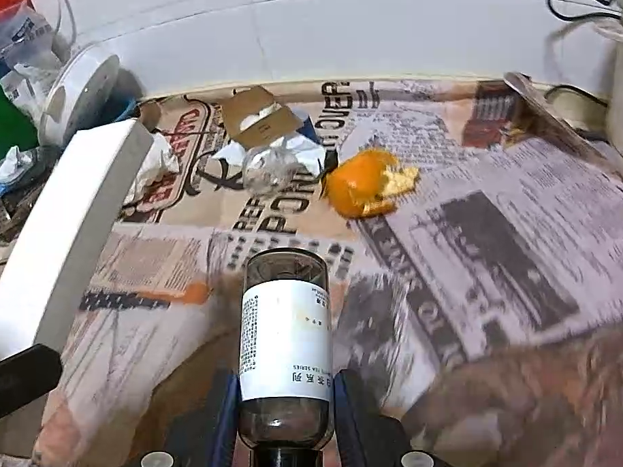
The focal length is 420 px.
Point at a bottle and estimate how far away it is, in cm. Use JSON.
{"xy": [286, 384], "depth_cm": 10.7}
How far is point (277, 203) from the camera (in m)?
0.431
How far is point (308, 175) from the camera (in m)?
0.453
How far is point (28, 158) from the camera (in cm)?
53.4
